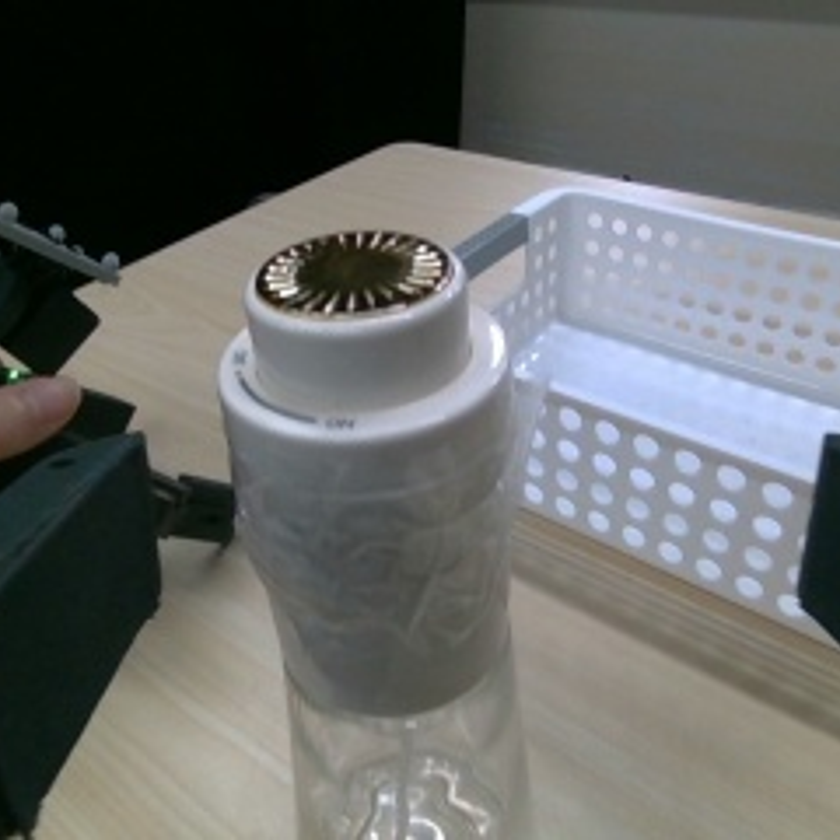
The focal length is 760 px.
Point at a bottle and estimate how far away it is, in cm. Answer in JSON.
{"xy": [372, 509], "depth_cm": 10.5}
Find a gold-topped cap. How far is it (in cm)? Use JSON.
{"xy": [355, 274], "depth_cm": 10.7}
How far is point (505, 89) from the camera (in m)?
1.824
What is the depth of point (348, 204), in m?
0.608
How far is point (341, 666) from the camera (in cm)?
12.6
